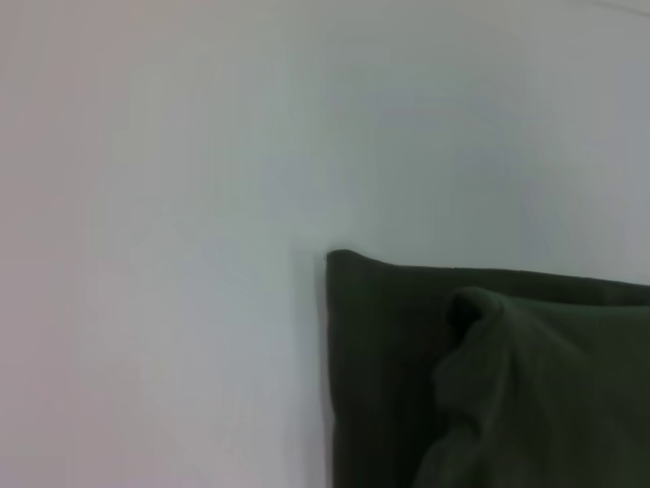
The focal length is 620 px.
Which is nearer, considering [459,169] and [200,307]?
[200,307]

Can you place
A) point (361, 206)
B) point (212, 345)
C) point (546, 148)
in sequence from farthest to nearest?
point (546, 148), point (361, 206), point (212, 345)

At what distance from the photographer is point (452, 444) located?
0.206 metres

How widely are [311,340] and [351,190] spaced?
0.072m

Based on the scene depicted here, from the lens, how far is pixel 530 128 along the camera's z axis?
0.327 metres

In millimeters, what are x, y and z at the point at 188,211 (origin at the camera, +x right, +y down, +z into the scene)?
(-51, -14, 241)

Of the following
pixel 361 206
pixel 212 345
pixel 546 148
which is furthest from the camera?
pixel 546 148

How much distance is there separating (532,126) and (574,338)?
0.135 m

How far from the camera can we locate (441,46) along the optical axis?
32.8cm

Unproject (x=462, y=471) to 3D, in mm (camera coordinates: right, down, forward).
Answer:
(47, 73, 204)

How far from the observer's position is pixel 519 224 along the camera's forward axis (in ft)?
0.978

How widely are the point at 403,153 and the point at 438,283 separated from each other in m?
0.066

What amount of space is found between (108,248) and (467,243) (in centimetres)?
15.5

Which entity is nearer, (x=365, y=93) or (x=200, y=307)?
(x=200, y=307)

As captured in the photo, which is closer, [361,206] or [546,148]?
[361,206]

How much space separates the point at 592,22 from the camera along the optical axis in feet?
1.257

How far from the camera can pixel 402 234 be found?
0.894 feet

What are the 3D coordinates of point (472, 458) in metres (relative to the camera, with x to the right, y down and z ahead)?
(0.051, 0.069, 0.205)

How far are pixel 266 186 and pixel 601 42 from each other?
0.815 ft

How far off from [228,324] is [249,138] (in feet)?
0.273

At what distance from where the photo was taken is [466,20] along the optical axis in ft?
1.126

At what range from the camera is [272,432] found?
0.220 metres

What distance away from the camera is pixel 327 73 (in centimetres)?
29.4
